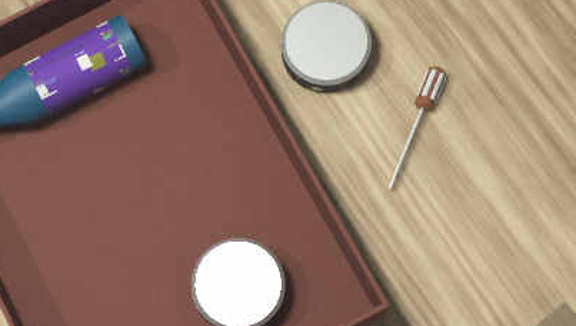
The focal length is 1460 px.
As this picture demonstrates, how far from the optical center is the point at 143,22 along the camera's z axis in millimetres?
1412

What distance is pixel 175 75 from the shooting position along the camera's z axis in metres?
1.40

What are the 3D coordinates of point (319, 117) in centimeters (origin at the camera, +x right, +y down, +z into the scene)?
(3.0, -4.3, 139.1)

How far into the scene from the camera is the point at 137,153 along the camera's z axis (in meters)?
1.38

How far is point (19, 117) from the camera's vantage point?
1.35 m

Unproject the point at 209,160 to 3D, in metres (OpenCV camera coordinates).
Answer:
(-0.074, -0.002, 1.378)

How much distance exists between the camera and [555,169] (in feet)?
4.52

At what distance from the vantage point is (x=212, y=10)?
1.36m

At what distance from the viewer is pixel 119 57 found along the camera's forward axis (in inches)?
53.19

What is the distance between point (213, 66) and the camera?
4.596 feet

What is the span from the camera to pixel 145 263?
135.5 cm

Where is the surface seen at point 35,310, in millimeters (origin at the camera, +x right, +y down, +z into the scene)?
(-234, 137, 1344)
